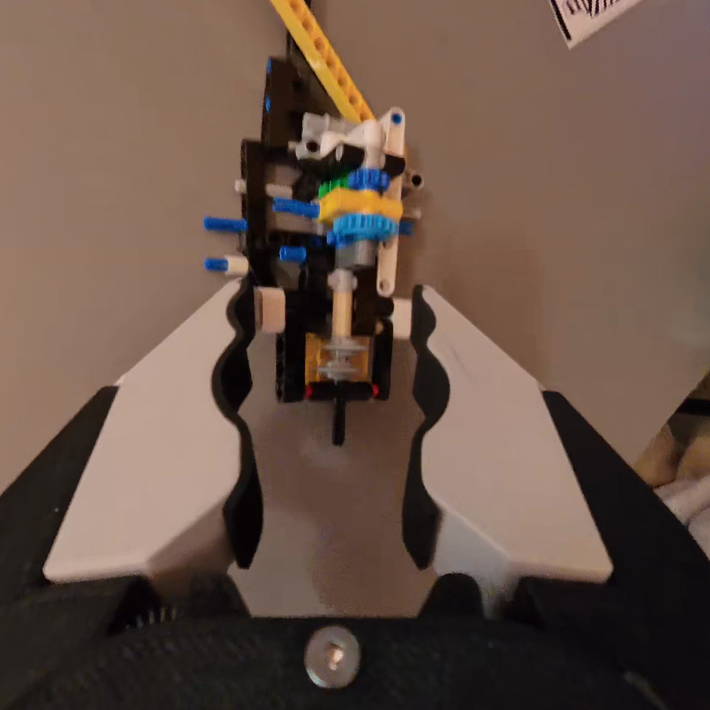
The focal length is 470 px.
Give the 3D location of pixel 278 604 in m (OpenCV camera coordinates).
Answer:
(-0.032, 0.104, 0.202)

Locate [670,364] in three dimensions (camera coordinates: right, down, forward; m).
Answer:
(0.208, 0.005, 0.318)

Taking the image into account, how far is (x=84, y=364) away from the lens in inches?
6.61

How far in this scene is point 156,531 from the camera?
0.07 meters

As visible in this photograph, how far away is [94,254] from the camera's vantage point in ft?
0.55

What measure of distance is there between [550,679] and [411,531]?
0.04 m

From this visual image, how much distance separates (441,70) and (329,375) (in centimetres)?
17.4

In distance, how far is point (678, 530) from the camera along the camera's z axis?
0.07 meters

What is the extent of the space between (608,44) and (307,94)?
21.9 cm

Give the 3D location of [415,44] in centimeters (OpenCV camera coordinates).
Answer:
(3.0, -15.4, 22.7)

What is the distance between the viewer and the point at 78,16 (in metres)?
0.16

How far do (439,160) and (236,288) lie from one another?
0.15 m

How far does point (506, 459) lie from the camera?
0.08 metres

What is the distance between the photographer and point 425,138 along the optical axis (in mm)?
231

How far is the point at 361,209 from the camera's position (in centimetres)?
15.5

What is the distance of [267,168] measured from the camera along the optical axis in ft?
0.62
